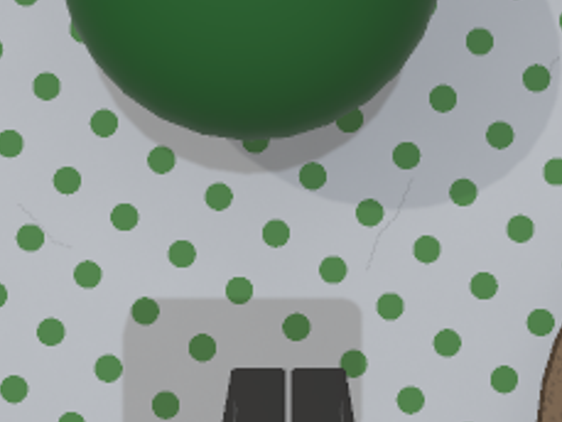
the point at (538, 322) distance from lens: 22.8 centimetres
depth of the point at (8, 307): 22.7 centimetres
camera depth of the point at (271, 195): 22.6 centimetres
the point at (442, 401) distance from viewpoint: 22.9 centimetres
